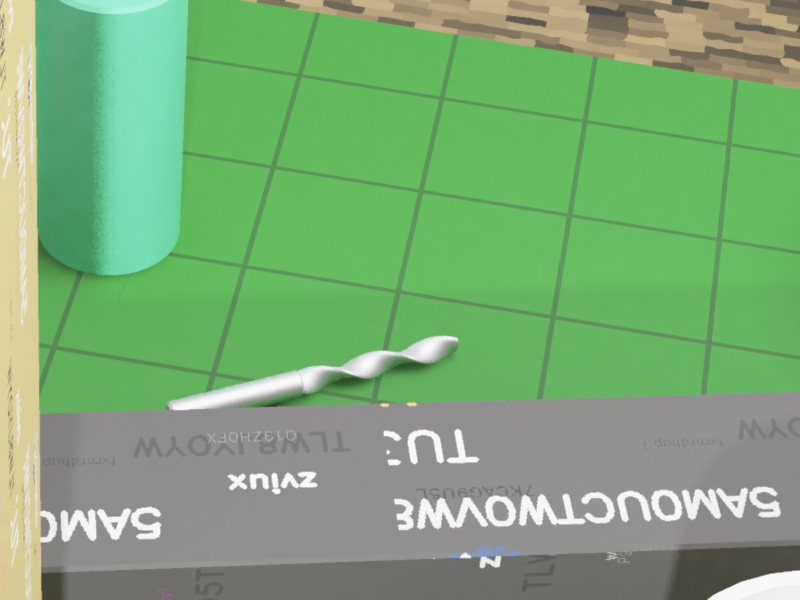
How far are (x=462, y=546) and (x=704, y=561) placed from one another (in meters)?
0.05

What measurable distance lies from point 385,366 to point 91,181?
0.08 m

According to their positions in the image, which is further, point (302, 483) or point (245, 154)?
point (245, 154)

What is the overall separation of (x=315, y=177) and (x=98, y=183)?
71 mm

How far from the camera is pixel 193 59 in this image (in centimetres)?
71.5

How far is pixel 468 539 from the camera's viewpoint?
1.813ft

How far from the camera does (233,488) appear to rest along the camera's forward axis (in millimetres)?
557

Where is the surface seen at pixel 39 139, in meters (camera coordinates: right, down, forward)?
(-0.083, -0.037, 0.638)

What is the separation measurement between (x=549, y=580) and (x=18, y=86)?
0.724 feet

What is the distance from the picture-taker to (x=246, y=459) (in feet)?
1.85

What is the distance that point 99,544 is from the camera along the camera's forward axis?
0.54 meters

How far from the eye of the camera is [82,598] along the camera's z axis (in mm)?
545

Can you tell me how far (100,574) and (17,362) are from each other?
14.7cm

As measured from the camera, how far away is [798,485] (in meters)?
0.57

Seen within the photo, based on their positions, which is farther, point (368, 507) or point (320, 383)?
point (320, 383)

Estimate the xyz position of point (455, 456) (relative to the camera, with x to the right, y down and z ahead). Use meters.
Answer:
(0.011, 0.032, 0.569)

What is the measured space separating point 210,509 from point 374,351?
9.3cm

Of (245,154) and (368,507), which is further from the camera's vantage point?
(245,154)

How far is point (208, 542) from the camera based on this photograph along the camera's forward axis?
21.51 inches

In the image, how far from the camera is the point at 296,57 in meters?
0.72

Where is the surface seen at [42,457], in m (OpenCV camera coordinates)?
(-0.072, 0.032, 0.559)

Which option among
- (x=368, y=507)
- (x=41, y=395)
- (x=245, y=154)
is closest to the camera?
(x=368, y=507)

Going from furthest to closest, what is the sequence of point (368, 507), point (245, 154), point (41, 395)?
point (245, 154) → point (41, 395) → point (368, 507)
